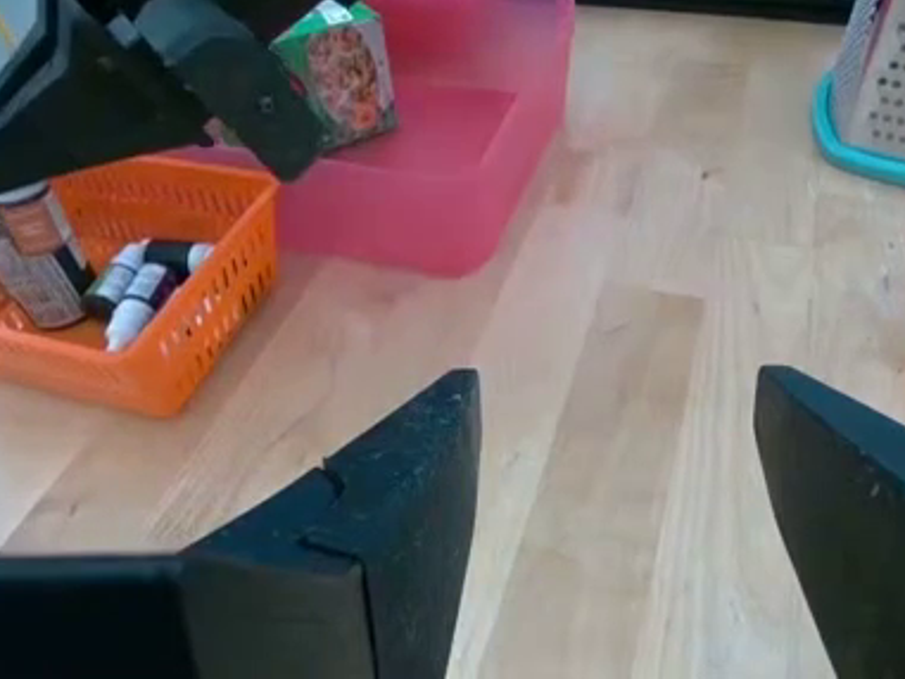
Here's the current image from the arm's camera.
> After spinning the image a half circle, would the small bottle located at 100,300 lie right or left of centre?
Right
> If a grasp were aimed at the exact centre of this view, on which side of the small bottle located at 100,300 would the gripper close, left or right?
Right
